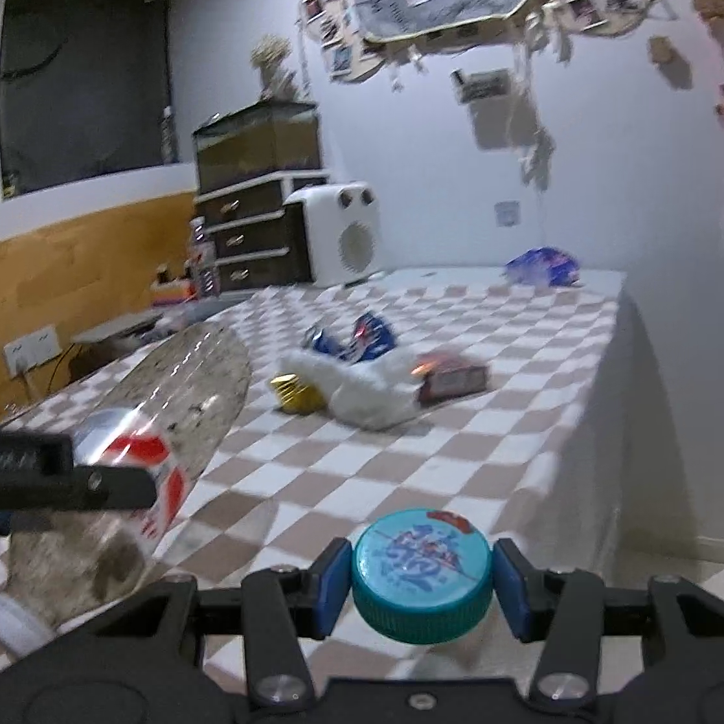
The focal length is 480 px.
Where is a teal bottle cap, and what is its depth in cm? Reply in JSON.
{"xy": [421, 579], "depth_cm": 12.0}
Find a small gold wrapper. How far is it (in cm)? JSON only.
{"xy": [296, 392], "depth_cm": 42.8}
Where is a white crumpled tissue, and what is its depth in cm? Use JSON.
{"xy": [370, 388], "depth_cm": 37.2}
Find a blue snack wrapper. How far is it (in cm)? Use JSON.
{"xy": [357, 337], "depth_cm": 49.0}
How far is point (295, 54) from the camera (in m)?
0.996
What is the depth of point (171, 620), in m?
0.070
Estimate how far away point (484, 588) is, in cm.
12.0
